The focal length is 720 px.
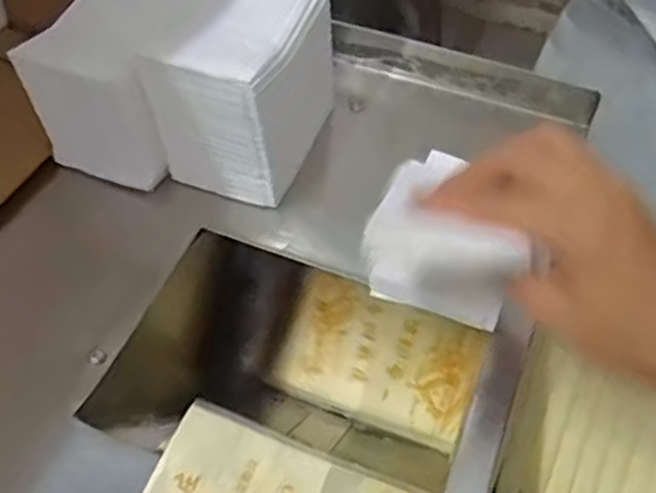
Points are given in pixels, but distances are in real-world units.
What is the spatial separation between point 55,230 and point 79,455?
0.500 feet

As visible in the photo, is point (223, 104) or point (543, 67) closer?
point (223, 104)

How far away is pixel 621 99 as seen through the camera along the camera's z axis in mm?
899

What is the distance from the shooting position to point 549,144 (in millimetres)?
311

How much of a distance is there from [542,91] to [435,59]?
73mm

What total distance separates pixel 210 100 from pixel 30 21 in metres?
0.21

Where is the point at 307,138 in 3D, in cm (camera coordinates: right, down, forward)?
(-1.3, -7.0, 46.9)

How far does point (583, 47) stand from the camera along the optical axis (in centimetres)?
96.4

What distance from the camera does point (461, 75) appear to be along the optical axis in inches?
19.01

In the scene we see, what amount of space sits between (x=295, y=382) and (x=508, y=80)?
0.836ft

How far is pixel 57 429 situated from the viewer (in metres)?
0.34

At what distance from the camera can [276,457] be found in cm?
33.1

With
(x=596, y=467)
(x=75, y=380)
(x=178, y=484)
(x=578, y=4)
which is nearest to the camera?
(x=178, y=484)

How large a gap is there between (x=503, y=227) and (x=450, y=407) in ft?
0.77

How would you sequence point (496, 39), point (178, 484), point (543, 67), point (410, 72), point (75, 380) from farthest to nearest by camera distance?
point (496, 39)
point (543, 67)
point (410, 72)
point (75, 380)
point (178, 484)

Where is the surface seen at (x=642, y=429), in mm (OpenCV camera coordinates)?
(175, 102, 402)

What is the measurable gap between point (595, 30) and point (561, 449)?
0.68 meters

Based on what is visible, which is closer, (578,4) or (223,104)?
(223,104)

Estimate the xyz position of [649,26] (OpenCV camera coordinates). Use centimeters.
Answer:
(35.2, -24.0, 78.3)

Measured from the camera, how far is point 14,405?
35.1 cm

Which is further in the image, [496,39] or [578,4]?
[496,39]

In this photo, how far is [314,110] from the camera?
46.6 centimetres

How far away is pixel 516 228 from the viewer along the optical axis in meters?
0.29
